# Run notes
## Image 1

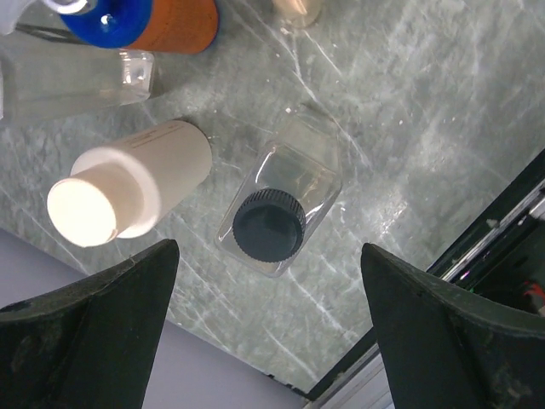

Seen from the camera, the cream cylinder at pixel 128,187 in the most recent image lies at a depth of 0.216 m.
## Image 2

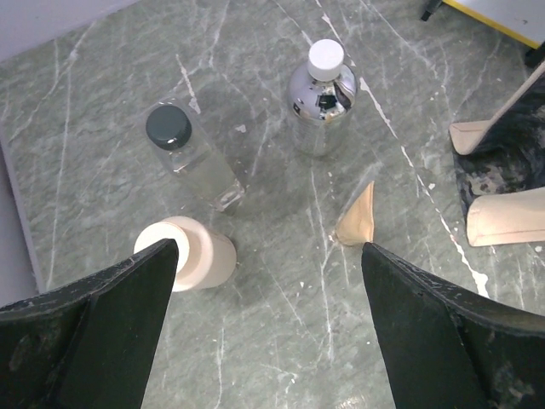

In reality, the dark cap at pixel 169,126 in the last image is 0.038 m wide.
